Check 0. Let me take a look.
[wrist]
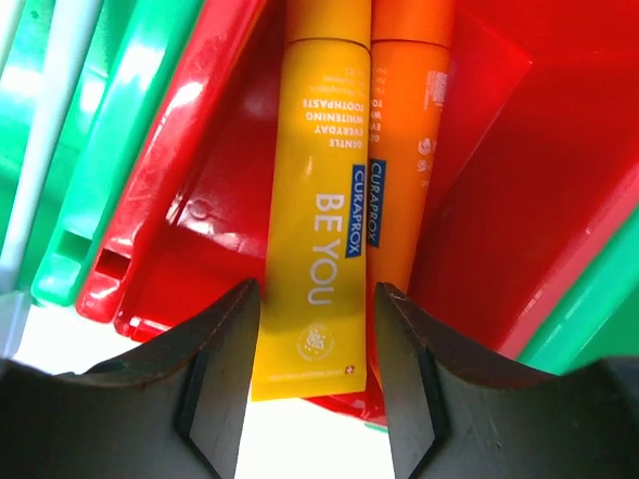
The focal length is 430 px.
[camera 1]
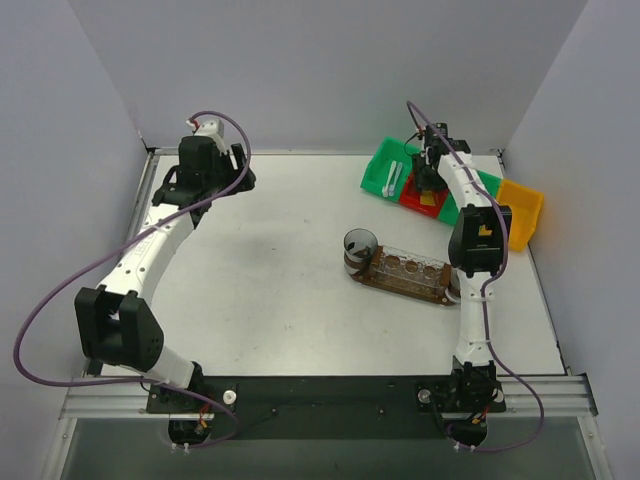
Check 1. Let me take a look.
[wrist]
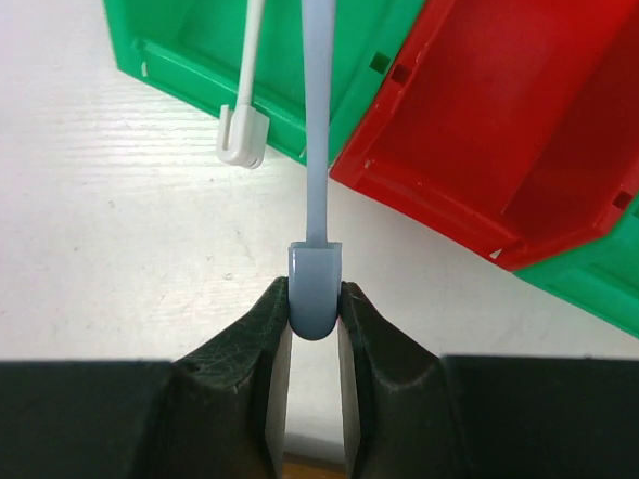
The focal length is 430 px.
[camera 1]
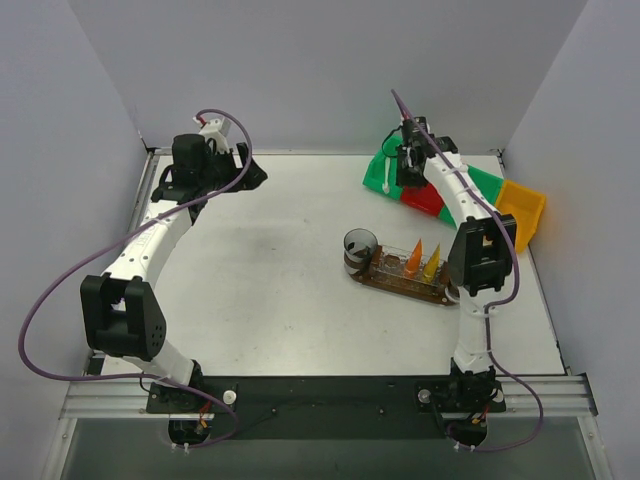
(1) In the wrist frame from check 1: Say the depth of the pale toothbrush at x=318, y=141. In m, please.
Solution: 0.128 meters
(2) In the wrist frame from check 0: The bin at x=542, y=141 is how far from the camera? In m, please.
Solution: 0.146 meters
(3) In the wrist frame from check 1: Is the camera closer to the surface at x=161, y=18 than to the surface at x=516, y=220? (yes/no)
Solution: yes
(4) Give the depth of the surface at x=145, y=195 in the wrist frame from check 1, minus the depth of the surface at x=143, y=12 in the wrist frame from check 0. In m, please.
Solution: 0.176 meters
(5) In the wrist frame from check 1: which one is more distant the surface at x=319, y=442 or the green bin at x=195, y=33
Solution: the surface at x=319, y=442
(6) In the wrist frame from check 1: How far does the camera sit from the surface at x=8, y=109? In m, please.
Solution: 0.248 meters
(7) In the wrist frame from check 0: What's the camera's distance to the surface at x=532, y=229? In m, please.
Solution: 0.135 meters
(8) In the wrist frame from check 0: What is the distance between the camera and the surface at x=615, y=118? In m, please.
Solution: 0.121 meters
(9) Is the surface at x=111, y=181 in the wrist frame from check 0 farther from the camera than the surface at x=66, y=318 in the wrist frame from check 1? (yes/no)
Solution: no
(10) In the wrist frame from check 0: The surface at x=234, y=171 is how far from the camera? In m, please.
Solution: 0.173 meters
